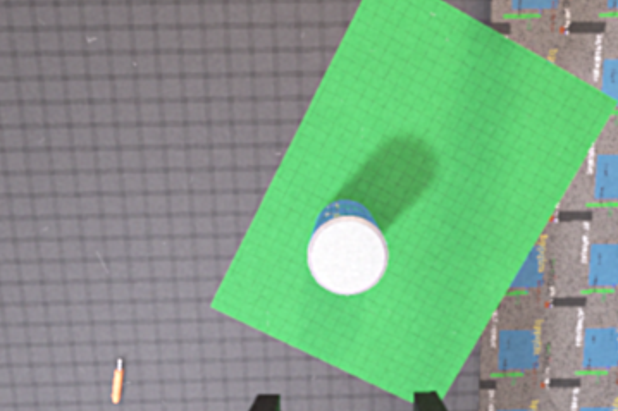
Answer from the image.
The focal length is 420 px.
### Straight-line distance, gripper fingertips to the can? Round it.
19 centimetres

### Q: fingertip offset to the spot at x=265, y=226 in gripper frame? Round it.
left 8 centimetres, up 1 centimetre, forward 31 centimetres

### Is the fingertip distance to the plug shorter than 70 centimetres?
yes

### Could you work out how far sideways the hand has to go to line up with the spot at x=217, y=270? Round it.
left 14 centimetres

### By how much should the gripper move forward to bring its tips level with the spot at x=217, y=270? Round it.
31 centimetres

